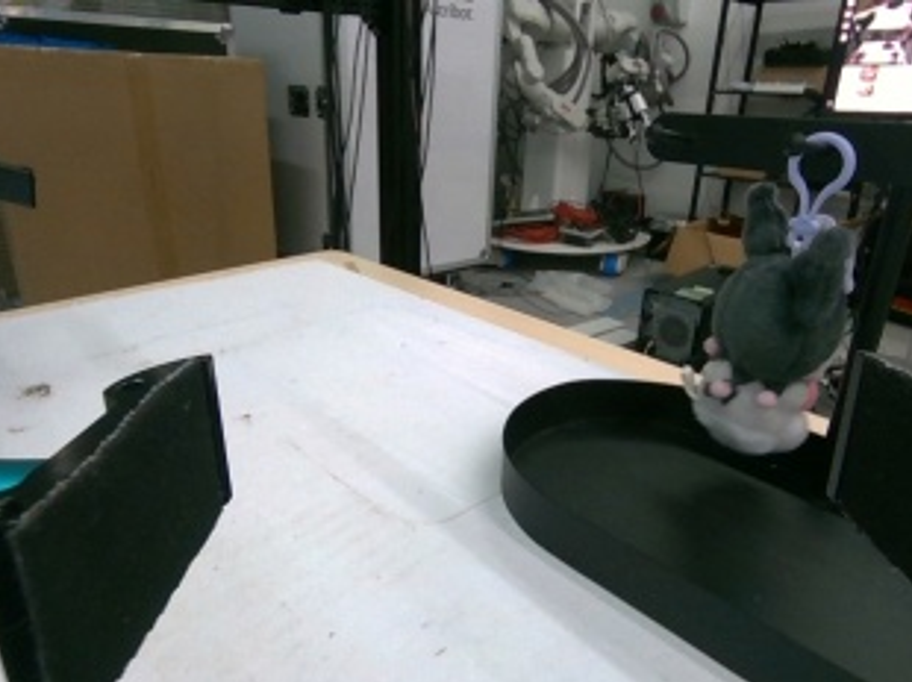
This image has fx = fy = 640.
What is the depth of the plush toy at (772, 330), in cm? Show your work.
Real size ≈ 10.3 cm
Endpoints: (733, 444), (802, 247)
Size in pixels = √((802 − 733)² + (444 − 247)²) = 209 px
Depth = focal length × real size / size in pixels = 640 × 10.3 / 209 = 31.5 cm
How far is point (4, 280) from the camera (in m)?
2.11
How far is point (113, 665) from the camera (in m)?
0.07
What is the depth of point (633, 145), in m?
3.48
